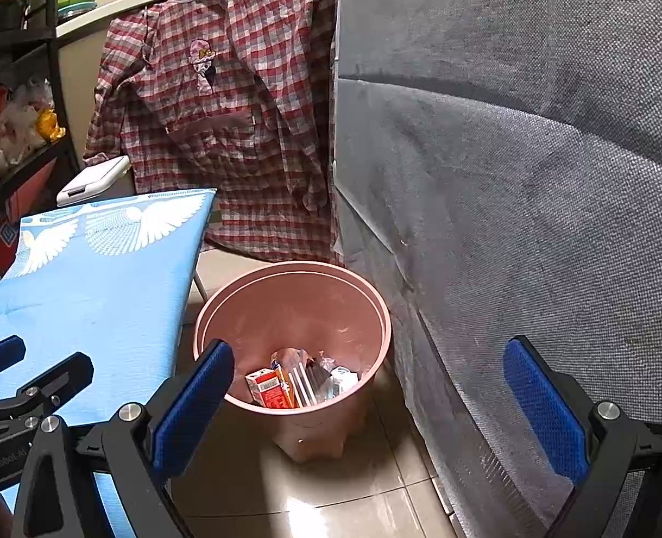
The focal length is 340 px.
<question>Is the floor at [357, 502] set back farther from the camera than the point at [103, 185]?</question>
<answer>no</answer>
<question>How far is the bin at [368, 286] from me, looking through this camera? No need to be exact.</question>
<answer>45 centimetres</answer>
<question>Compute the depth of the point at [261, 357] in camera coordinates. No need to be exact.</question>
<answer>55 centimetres</answer>
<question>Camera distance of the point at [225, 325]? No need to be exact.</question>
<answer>47 centimetres</answer>
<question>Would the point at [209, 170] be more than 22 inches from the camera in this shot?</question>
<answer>yes</answer>
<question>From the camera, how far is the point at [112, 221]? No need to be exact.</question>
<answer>55 centimetres</answer>
